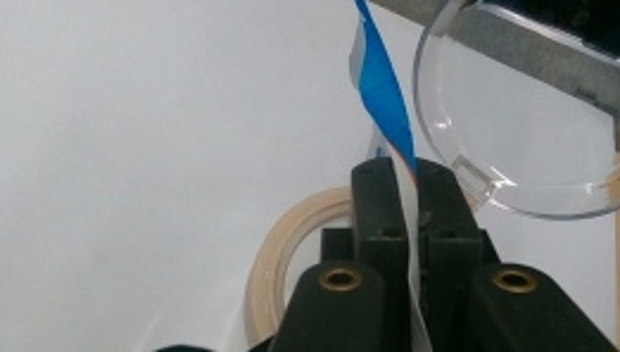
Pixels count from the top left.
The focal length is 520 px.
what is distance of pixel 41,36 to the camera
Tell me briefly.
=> The distance between the lens and pixel 41,36 is 11.6 in.
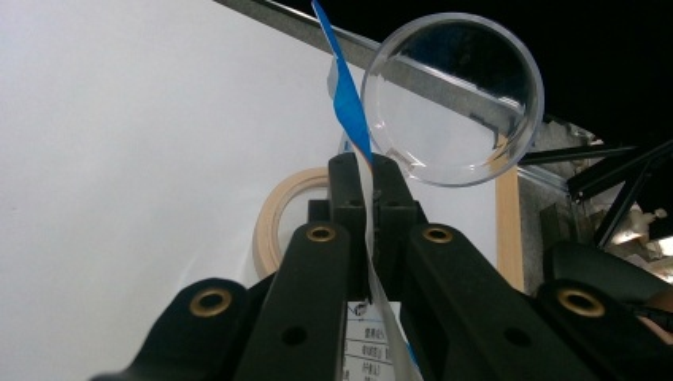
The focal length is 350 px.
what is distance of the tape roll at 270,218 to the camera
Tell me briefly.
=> The distance between the lens and the tape roll at 270,218 is 6.3 in.
